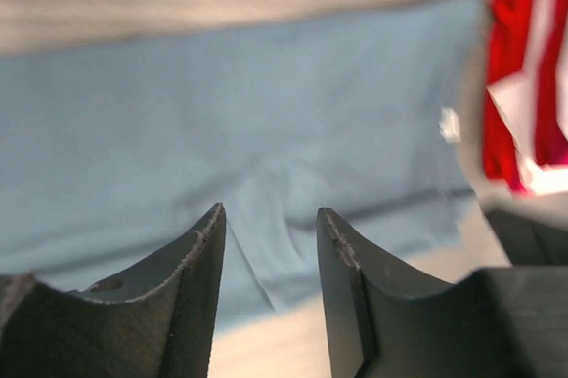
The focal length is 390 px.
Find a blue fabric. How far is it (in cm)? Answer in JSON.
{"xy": [104, 147], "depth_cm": 24.9}
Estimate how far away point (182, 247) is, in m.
0.10
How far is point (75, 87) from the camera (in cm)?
23.4
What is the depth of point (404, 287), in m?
0.07
